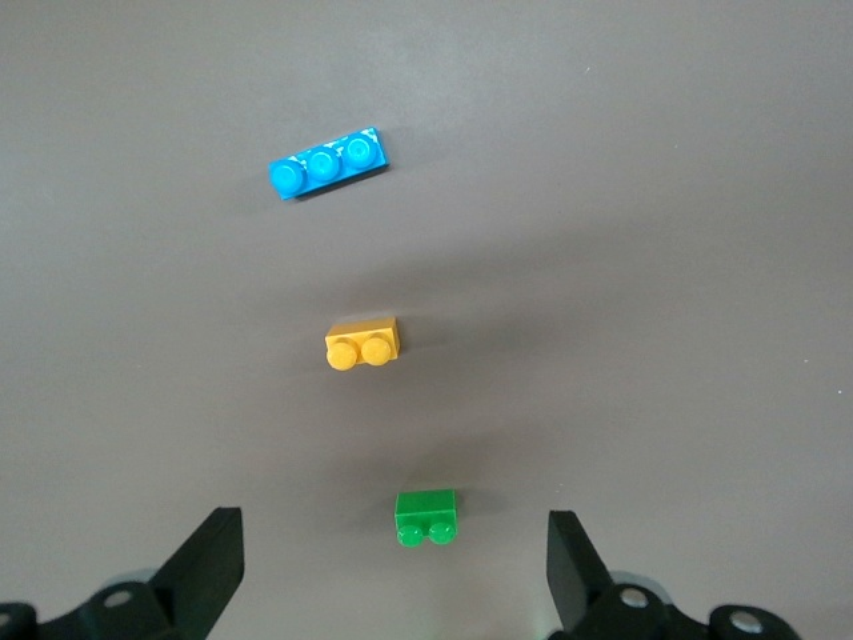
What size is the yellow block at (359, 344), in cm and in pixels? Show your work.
Real size ≈ 6.3 cm
Edges: (328, 349), (398, 339)
Size in pixels = √((398 − 328)² + (349 − 339)²) = 71 px
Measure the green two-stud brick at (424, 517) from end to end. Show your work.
Real size ≈ 6.3 cm
Edges: (395, 519), (456, 516)
Size in pixels = √((456 − 395)² + (519 − 516)²) = 61 px
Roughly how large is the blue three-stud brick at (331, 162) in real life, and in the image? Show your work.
Real size ≈ 9.6 cm
Edges: (271, 184), (382, 144)
Size in pixels = √((382 − 271)² + (184 − 144)²) = 118 px
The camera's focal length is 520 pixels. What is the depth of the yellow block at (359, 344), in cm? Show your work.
Depth = focal length × real size / size in pixels = 520 × 6.3 / 71 = 46.1 cm
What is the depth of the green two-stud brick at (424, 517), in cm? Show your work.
Depth = focal length × real size / size in pixels = 520 × 6.3 / 61 = 53.7 cm
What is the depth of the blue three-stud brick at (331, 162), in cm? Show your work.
Depth = focal length × real size / size in pixels = 520 × 9.6 / 118 = 42.3 cm
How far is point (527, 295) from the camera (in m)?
0.497
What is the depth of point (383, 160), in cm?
43.0
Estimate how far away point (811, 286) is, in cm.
49.5
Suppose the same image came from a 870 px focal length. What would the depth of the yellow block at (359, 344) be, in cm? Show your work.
Depth = focal length × real size / size in pixels = 870 × 6.3 / 71 = 77.2 cm
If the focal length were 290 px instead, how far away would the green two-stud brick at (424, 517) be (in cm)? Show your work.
Depth = focal length × real size / size in pixels = 290 × 6.3 / 61 = 30.0 cm
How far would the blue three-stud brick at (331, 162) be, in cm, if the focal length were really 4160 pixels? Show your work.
Depth = focal length × real size / size in pixels = 4160 × 9.6 / 118 = 338.4 cm
